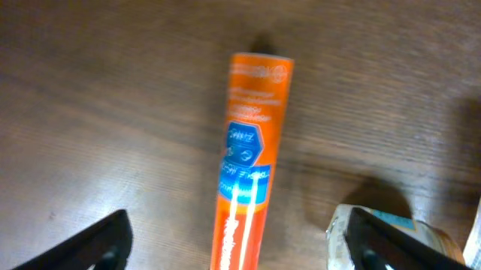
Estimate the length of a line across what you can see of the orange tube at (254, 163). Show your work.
Real size ≈ 2.5 cm
Edge pixels: (222, 159), (275, 167)
Apparent size = √((275 - 222)² + (167 - 159)²) = 54 px
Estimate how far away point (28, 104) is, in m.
0.145
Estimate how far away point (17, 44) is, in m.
0.136
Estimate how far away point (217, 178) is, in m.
0.146
